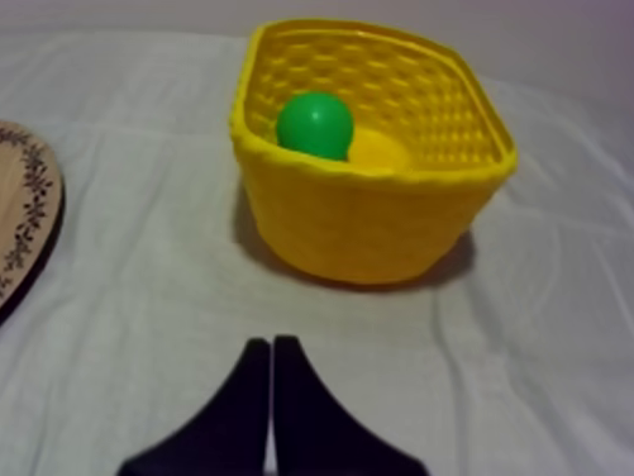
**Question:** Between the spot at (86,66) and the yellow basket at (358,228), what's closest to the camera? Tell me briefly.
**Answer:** The yellow basket at (358,228) is the nearer one.

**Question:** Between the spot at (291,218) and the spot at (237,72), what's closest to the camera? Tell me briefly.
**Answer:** The spot at (291,218) is the nearer one.

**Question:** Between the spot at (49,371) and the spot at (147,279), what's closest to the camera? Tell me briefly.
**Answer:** The spot at (49,371) is the nearer one.

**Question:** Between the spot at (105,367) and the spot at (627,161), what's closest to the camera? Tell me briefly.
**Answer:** The spot at (105,367) is the nearer one.

